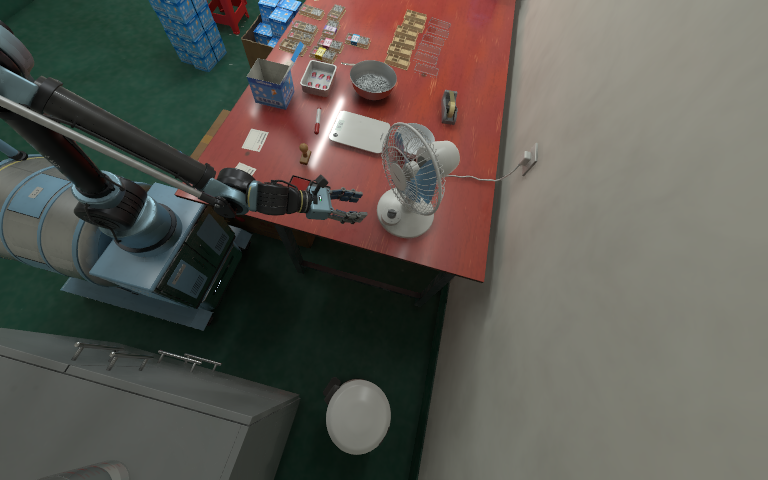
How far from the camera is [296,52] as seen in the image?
3.396 feet

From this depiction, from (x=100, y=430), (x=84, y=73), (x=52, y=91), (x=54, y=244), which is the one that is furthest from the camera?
(x=84, y=73)

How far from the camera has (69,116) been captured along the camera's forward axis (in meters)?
0.539

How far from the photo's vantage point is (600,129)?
69.0 cm

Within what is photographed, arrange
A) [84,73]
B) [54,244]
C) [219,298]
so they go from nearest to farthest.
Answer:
[54,244] → [219,298] → [84,73]

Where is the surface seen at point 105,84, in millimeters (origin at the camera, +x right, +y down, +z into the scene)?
(-1986, -1109, 2104)

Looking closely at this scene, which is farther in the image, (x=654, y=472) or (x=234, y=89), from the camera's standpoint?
(x=234, y=89)

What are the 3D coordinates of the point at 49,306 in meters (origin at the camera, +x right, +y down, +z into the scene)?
(-1.691, 0.336, 1.492)

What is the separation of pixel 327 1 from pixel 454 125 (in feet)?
3.291

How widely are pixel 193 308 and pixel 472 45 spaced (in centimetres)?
187.1

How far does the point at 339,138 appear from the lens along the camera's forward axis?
3.823 feet

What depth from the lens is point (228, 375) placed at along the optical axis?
4.420 ft

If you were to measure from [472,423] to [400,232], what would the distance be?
0.642m

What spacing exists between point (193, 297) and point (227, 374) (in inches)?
15.86

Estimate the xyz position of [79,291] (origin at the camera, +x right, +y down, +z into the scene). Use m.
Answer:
(-1.435, 0.243, 1.391)

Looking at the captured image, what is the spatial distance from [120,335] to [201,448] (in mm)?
1224

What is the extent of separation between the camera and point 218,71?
2.279m

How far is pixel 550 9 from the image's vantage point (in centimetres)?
126.6

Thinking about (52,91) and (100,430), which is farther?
(100,430)

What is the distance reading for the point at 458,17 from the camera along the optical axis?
1.631 m

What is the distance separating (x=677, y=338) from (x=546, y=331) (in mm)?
293

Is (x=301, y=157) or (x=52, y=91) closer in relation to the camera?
(x=52, y=91)

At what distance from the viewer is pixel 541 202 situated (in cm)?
87.1
